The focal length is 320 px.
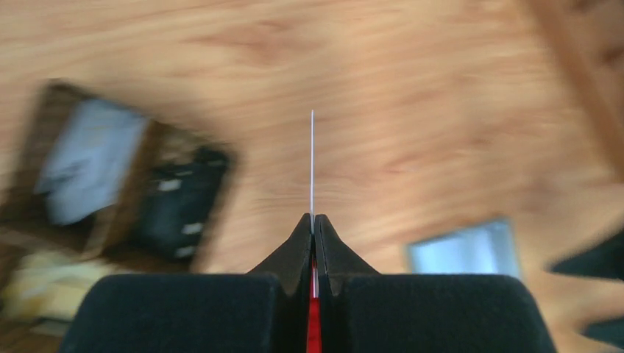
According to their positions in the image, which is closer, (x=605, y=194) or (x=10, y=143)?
(x=10, y=143)

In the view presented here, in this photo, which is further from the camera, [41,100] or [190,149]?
[190,149]

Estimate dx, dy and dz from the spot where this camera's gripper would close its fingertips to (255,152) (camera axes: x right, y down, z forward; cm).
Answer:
(-7.6, -5.2, 24.6)

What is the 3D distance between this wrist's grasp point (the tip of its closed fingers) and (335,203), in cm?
26.4

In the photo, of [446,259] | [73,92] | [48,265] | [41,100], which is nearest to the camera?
[41,100]

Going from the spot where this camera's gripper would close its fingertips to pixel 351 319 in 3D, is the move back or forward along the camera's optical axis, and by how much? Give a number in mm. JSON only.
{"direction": "back", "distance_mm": 114}

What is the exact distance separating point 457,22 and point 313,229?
0.439 metres

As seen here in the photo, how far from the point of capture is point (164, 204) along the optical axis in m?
0.363

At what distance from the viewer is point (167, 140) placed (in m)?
0.373

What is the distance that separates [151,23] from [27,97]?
161mm

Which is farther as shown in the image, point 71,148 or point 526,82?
point 526,82

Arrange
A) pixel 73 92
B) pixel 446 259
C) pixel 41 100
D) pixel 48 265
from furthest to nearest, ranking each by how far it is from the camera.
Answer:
pixel 446 259 → pixel 48 265 → pixel 73 92 → pixel 41 100

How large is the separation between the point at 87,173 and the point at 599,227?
0.694 m

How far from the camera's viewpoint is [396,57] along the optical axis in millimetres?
424

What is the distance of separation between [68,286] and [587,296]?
0.699 meters

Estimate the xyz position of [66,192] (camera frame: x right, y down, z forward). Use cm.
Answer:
(-26.9, 1.3, 33.5)

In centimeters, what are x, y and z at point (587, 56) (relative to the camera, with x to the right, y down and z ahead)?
(36.9, -16.8, 42.9)

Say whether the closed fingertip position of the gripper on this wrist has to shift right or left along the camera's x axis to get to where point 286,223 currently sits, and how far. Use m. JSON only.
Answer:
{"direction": "left", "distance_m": 0.039}

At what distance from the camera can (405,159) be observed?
0.427 meters

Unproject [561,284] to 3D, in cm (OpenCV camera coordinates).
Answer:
(36.3, 15.6, 46.8)

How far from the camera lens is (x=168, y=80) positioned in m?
0.379

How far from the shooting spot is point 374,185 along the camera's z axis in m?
0.420

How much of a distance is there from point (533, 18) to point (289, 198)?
0.436m

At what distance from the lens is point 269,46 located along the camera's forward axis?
397 millimetres

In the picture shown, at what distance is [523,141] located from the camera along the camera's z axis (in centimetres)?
45.5

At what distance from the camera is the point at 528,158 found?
45.6 centimetres

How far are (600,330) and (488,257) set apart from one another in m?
0.192
